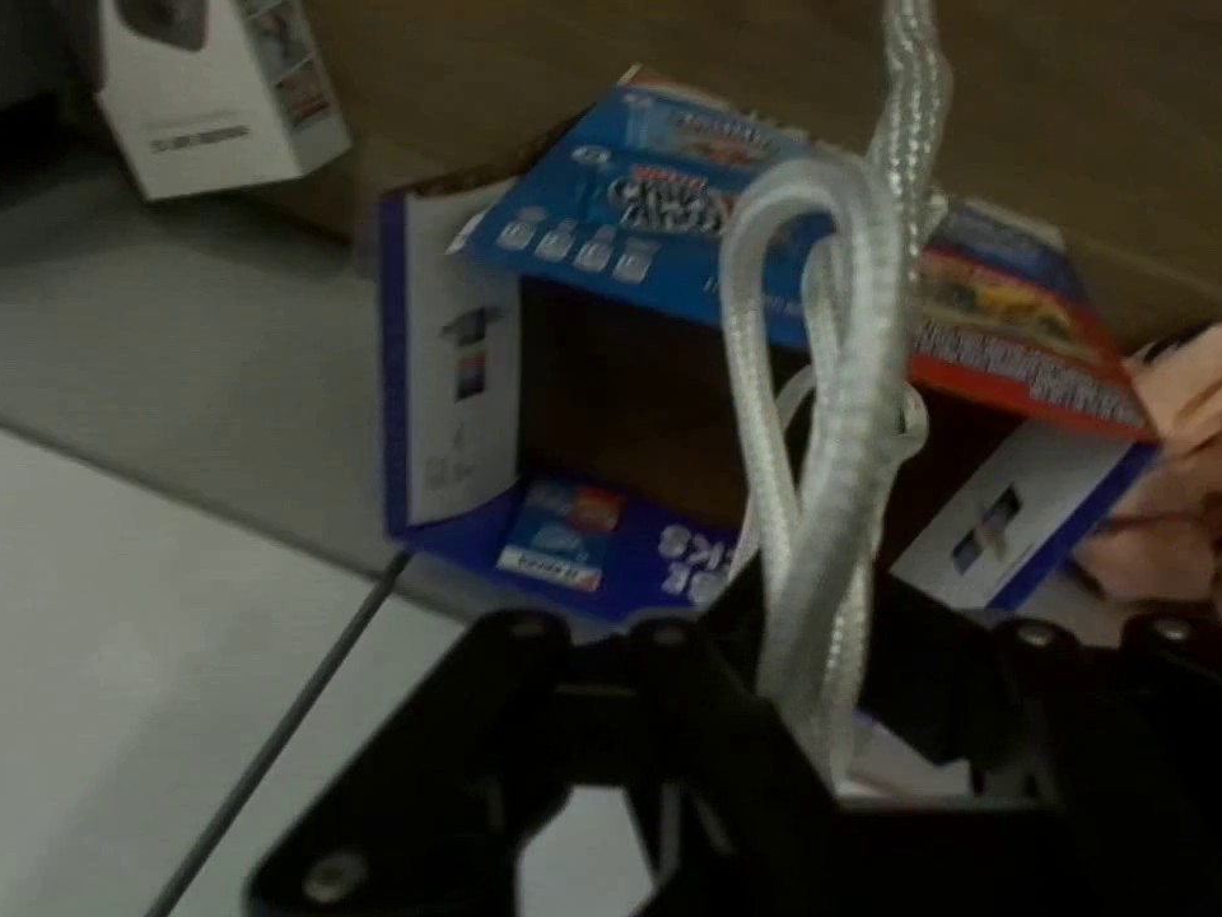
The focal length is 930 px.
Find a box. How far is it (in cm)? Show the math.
Pixel: (205, 74)
Edges: (97, 101), (322, 67)
Size in the image = √((322 - 97)² + (101 - 67)²) = 228 px
Physical size ≈ 12.8 cm
Distance from the camera = focal length · physical size / size in the image = 930 · 12.8 / 228 = 52.2 cm
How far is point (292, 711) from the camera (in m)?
0.384
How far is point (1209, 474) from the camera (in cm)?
54.3
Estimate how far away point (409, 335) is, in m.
0.364
